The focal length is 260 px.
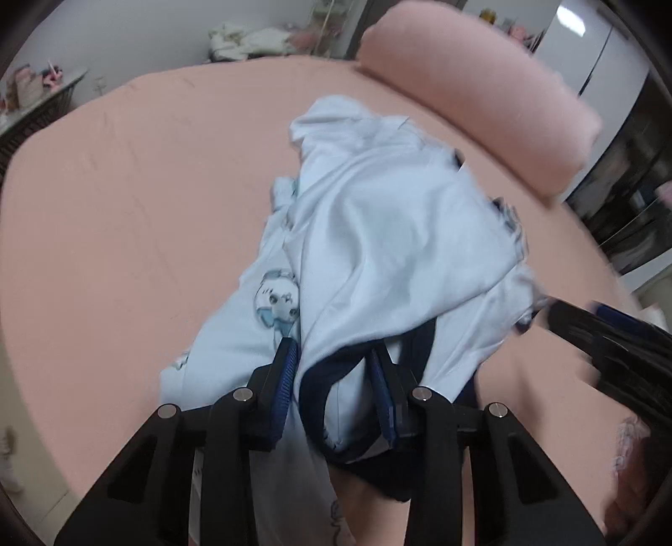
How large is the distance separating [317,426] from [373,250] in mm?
84

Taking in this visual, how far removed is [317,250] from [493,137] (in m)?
0.718

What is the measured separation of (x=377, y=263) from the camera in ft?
0.391

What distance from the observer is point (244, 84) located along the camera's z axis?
0.372 m

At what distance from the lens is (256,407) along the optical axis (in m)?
0.068

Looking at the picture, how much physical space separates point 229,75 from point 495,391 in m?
0.681

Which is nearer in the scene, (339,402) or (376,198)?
(339,402)

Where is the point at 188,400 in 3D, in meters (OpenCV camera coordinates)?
(-0.061, 0.053, 0.088)

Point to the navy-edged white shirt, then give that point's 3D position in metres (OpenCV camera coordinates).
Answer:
[391,240], at (0.031, -0.019, 0.129)

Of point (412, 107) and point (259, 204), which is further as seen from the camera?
point (412, 107)

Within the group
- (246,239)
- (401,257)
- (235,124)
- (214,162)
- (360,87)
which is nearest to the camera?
(401,257)

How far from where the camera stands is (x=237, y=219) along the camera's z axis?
188mm

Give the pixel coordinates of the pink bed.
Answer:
[105, 219]

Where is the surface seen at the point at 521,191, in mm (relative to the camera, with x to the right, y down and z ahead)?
(481, -217, 497)

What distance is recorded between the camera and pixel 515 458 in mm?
44

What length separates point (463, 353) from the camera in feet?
0.419

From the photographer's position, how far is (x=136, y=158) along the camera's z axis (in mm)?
194

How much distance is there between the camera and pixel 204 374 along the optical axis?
0.312 feet

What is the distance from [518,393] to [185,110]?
530 mm
